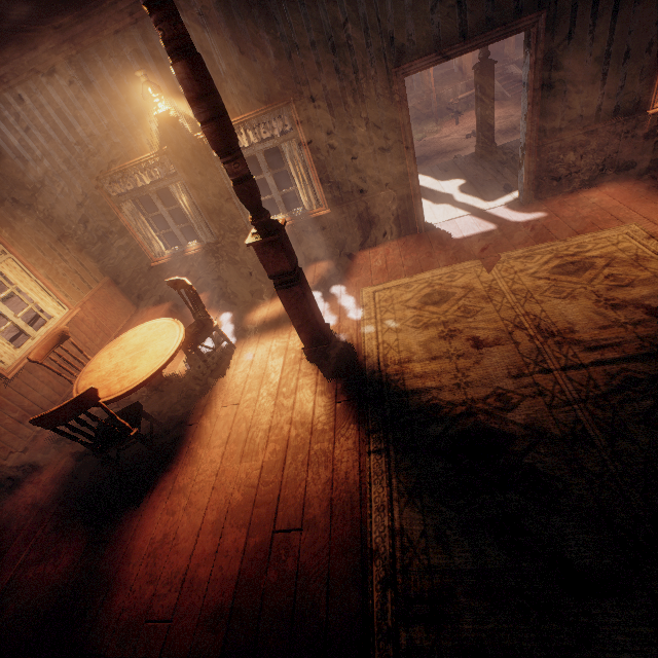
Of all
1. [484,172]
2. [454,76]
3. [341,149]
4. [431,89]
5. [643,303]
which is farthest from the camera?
[454,76]

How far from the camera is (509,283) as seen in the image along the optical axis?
3.97m

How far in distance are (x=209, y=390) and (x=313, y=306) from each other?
183 cm

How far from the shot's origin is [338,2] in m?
3.90

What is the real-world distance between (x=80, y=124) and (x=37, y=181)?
1.42 m

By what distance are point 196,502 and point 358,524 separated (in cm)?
161

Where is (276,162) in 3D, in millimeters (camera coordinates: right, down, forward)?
(-2357, -7393, 14648)

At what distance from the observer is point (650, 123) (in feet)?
14.7

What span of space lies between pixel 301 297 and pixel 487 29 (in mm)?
3983

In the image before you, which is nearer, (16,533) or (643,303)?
(643,303)

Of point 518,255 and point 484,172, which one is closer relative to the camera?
point 518,255

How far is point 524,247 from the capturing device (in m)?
4.44

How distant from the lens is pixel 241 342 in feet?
16.1

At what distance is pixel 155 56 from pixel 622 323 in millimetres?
6253

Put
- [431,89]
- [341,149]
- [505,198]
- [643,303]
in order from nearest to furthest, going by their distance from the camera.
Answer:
[643,303] < [341,149] < [505,198] < [431,89]

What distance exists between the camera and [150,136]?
494 centimetres

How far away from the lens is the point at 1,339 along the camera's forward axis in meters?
4.72

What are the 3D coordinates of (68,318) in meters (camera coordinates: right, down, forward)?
(-4.39, -0.18, 5.54)

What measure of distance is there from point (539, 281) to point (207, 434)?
423 cm

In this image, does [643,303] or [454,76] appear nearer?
[643,303]

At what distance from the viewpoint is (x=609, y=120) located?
177 inches

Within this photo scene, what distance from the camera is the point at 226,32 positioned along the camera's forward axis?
412 centimetres

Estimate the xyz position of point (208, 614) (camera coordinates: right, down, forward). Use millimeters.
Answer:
(-892, 2107, 2430)
